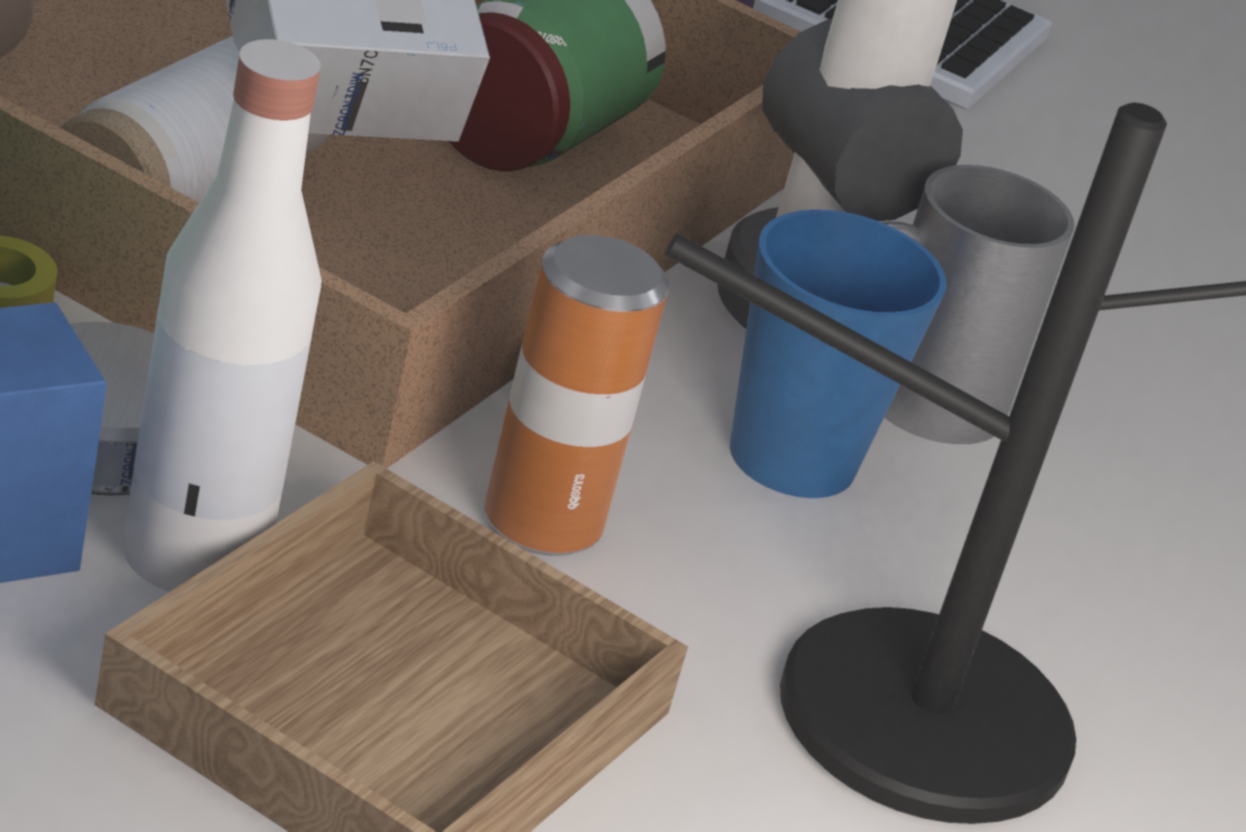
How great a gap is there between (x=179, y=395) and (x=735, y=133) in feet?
1.390

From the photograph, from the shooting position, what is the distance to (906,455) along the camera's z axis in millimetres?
1387

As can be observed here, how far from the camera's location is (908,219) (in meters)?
1.574

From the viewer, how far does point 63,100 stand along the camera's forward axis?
4.852ft

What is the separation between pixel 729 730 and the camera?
46.99 inches

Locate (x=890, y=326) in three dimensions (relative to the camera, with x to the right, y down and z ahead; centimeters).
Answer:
(11.5, -3.8, 127.7)

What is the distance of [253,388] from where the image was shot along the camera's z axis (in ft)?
3.721

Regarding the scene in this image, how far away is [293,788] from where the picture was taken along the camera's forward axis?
42.50 inches

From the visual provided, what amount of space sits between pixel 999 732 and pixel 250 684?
30.5cm

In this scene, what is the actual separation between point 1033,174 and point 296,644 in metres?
0.635

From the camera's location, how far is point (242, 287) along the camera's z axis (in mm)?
1110

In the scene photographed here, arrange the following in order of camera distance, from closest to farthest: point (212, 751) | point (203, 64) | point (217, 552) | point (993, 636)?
1. point (212, 751)
2. point (217, 552)
3. point (993, 636)
4. point (203, 64)

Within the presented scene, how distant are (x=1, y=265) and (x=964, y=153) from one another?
0.572m

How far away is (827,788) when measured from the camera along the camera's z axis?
1.177m

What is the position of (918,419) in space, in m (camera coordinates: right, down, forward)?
(0.140, 0.002, 1.398)

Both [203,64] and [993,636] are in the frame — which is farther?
[203,64]

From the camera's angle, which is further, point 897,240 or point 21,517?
point 897,240
